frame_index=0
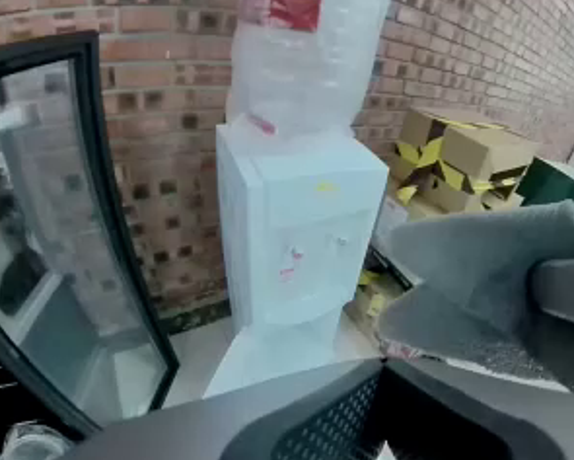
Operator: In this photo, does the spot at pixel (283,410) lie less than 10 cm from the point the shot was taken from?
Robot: Yep.
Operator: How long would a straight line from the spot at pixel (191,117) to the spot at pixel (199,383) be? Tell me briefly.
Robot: roughly 86.5 cm
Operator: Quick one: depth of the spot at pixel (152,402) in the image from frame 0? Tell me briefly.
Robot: About 95.5 cm from the camera.
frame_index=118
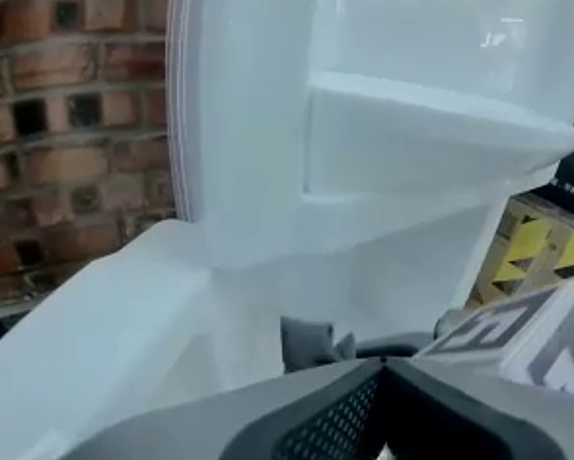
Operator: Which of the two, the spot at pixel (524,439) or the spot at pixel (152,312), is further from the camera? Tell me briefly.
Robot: The spot at pixel (152,312) is further away.
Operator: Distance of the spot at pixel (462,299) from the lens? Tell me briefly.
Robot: Around 32.2 cm.
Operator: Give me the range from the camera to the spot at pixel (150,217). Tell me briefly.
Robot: 47.2 cm.
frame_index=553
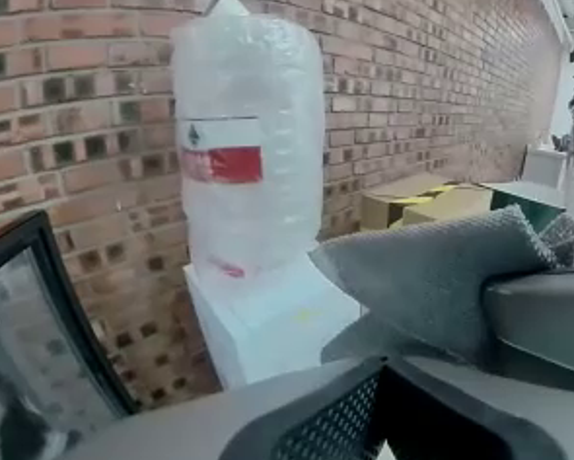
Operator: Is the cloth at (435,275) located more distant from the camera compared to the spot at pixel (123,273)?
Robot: Nope.
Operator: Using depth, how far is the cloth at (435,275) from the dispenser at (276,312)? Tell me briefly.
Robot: roughly 43.0 cm
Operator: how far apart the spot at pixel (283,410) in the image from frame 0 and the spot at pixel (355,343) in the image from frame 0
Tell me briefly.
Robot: 117.7 cm
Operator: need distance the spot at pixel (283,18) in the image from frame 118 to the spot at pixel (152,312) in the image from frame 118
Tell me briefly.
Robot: It comes to 8.4 cm.
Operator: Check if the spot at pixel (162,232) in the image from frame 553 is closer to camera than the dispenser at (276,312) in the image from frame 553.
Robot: Nope.
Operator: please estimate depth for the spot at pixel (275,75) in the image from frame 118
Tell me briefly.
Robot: Close to 7.0 cm.
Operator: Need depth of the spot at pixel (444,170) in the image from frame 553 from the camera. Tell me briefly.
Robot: Its depth is about 143.3 cm.
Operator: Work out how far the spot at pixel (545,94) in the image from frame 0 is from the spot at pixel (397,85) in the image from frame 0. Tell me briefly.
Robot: Just about 134.5 cm.
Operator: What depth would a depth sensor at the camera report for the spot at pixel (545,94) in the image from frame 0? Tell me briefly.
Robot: 124.7 cm.
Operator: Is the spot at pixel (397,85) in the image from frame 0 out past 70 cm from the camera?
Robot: Yep.
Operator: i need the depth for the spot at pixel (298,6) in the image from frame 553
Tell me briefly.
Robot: Close to 68.0 cm.
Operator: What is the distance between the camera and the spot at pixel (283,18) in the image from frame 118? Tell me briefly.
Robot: It's about 6.3 cm away.
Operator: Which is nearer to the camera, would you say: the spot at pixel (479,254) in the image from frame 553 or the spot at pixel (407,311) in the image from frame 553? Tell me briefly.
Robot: That would be the spot at pixel (479,254) in the image from frame 553.
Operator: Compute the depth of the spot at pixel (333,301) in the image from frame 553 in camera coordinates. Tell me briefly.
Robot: It's 57.9 cm away.
